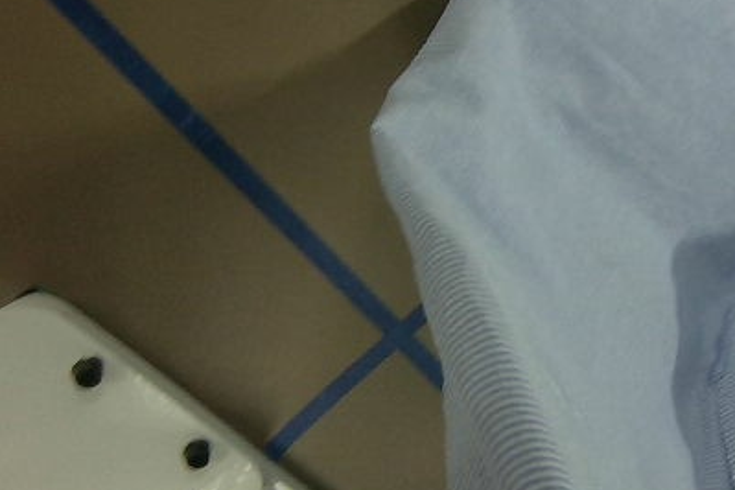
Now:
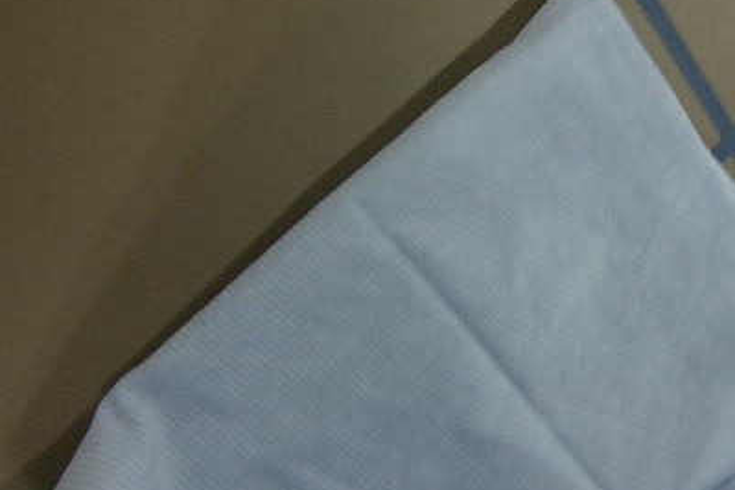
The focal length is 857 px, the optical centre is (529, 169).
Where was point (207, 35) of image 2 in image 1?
out of view
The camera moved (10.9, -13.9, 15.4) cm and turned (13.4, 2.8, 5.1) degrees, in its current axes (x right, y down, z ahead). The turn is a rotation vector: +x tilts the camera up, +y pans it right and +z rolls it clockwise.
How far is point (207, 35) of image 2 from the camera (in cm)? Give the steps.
Same point in image 1: out of view, so can't triangulate
Depth by eye ≈ 24.9 cm
